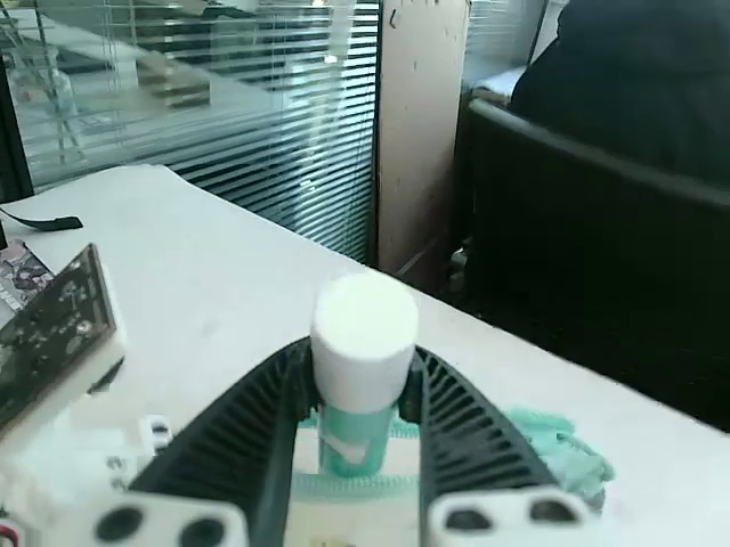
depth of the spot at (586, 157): 22.9 in
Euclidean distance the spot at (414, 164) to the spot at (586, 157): 36.0 in
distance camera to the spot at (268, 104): 40.9 in
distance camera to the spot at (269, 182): 44.4 in
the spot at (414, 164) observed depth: 57.9 in
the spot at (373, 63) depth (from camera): 48.8 in
